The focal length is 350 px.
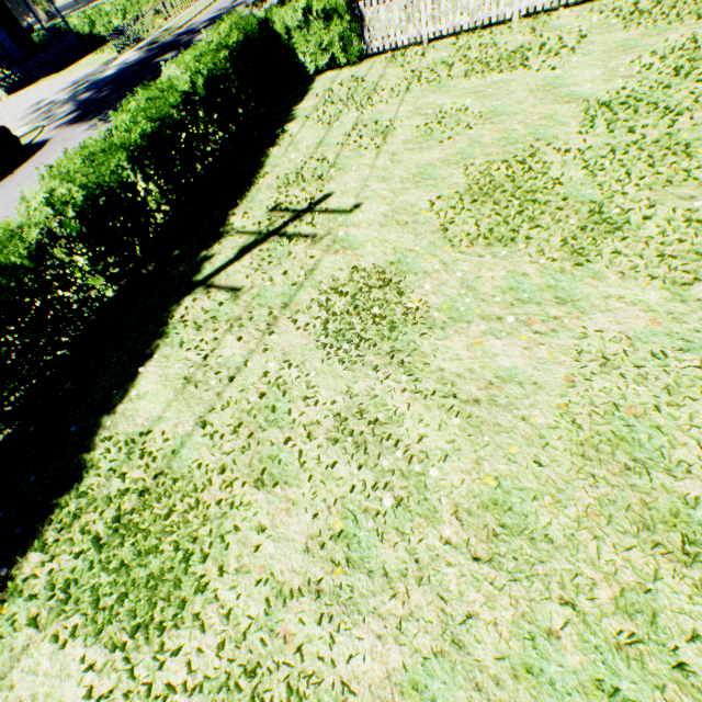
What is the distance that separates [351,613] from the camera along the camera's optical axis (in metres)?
3.21

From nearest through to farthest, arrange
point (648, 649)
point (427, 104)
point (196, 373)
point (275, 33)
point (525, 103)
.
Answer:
1. point (648, 649)
2. point (196, 373)
3. point (525, 103)
4. point (427, 104)
5. point (275, 33)

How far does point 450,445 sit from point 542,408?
1.07 metres

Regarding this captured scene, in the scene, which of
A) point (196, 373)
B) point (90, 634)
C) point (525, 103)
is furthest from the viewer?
point (525, 103)

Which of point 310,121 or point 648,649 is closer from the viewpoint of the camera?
point 648,649

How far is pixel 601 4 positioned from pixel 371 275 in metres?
10.7

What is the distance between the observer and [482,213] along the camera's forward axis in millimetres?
5754

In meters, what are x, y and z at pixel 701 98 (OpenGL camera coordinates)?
(6.05, 4.36, -6.05)

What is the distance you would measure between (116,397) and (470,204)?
6.63 m

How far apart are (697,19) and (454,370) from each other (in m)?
10.0

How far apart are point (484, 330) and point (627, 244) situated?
2295 millimetres

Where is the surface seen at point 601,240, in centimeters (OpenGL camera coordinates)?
(346, 152, -484)

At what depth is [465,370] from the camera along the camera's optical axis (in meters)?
4.30

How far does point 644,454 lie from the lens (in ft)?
10.9

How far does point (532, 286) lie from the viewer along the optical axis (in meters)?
4.74

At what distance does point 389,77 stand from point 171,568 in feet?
40.8

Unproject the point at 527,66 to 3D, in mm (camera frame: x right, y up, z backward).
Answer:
(4154, 6716, -8281)

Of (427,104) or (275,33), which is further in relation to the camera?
(275,33)

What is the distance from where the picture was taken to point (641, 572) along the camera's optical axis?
2.88m

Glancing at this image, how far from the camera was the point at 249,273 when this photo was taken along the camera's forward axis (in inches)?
254

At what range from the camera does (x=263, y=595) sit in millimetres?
3482

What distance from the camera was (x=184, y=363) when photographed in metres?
5.63

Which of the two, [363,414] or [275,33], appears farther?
[275,33]
